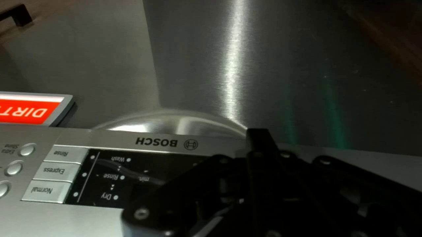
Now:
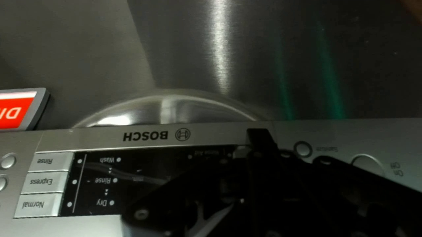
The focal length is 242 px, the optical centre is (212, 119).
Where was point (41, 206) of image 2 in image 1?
[48, 192]
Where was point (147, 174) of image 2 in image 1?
[153, 176]
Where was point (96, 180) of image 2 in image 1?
[104, 175]
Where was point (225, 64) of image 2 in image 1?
[235, 94]
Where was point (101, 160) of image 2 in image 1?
[112, 158]
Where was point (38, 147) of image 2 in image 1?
[57, 141]
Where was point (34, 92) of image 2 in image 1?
[61, 98]
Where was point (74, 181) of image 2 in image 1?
[84, 174]
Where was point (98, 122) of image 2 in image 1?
[114, 128]
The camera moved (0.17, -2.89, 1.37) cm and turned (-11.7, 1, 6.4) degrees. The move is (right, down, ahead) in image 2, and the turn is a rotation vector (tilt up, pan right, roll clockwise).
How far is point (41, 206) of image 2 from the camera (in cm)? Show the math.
Match in image 1: (48, 192)
Lens distortion: small
With the camera's turn undone = (48, 192) rotated by (11.7, -1, -6.4) degrees = (56, 158)
Disparity in y = 158 - 206 = -48 px
Pixels from centre = 158 - 119 = 39 px
Depth = (focal length × move down - pixels from centre × move ahead) / disparity = (242 × (-2.89) - 39 × 1.37) / (-48) = (-699.38 - 53.43) / (-48) = -752.81 / (-48) = 15.7 cm
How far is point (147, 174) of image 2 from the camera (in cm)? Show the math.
Match in image 1: (153, 176)
Lens distortion: small
With the camera's turn undone = (153, 176) rotated by (11.7, -1, -6.4) degrees = (154, 132)
Disparity in y = 132 - 174 = -42 px
Pixels from centre = 132 - 119 = 13 px
Depth = (focal length × move down - pixels from centre × move ahead) / disparity = (242 × (-2.89) - 13 × 1.37) / (-42) = (-699.38 - 17.81) / (-42) = -717.19 / (-42) = 17.1 cm
